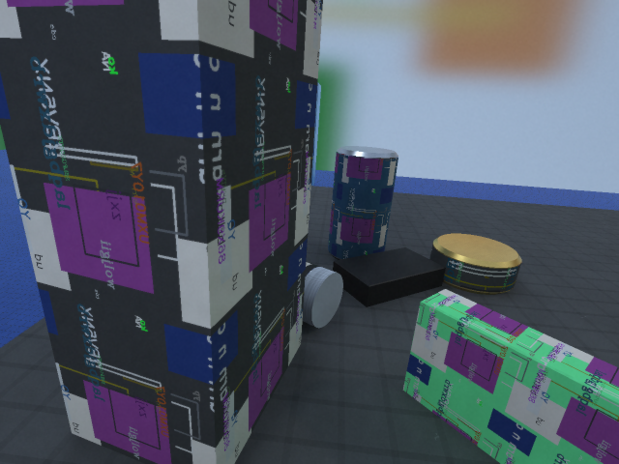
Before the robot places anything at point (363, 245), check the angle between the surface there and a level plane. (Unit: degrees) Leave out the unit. 90
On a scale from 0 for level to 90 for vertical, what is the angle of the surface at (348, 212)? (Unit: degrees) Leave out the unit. 90
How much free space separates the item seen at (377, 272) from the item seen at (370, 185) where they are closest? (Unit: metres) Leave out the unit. 0.011
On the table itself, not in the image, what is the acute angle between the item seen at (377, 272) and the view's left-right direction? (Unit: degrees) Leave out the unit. 30
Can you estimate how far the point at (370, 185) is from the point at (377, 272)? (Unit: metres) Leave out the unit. 0.089
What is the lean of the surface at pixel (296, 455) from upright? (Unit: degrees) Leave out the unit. 90
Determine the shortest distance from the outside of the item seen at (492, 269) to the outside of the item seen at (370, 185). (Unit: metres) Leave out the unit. 0.049
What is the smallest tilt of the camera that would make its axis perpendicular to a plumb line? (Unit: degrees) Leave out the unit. 20
